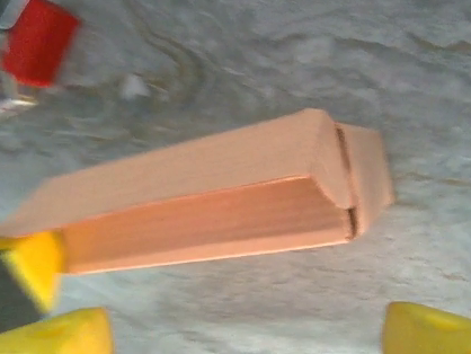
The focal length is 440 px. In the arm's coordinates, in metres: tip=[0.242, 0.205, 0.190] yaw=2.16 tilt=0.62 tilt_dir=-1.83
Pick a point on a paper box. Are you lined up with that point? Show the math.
Paper box: at (327, 183)
Spot straight below the gripper: (377, 223)
Gap right in the picture ≈ 0.004 m
Gap up in the picture ≈ 0.028 m
Picture right, in the arm's axes = (cos(yaw), sin(yaw)) = (cos(2.16), sin(2.16)) = (-0.556, 0.831)
Picture up, in the arm's axes = (-sin(yaw), cos(yaw)) = (-0.831, -0.556)
Move = gap right × picture right + gap up × picture up = 0.004 × (-0.556, 0.831) + 0.028 × (-0.831, -0.556) = (-0.025, -0.012) m
Target = tip + move = (0.242, 0.205) + (-0.025, -0.012) = (0.217, 0.193) m
Length of the move = √((-0.025)² + (-0.012)²) = 0.028 m
Lined up (within 0.02 m)? 0.028 ≥ 0.02, so no
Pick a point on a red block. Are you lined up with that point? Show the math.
Red block: at (42, 35)
Spot straight below the gripper: (377, 223)
Gap right in the picture ≈ -0.225 m
Gap up in the picture ≈ 0.131 m
Picture right, in the arm's axes = (cos(yaw), sin(yaw)) = (cos(2.16), sin(2.16)) = (-0.556, 0.831)
Picture up, in the arm's axes = (-sin(yaw), cos(yaw)) = (-0.831, -0.556)
Move = gap right × picture right + gap up × picture up = -0.225 × (-0.556, 0.831) + 0.131 × (-0.831, -0.556) = (0.016, -0.260) m
Target = tip + move = (0.242, 0.205) + (0.016, -0.260) = (0.258, -0.055) m
Length of the move = √(0.016² + (-0.260)²) = 0.260 m
Lined up (within 0.02 m)? 0.260 ≥ 0.02, so no
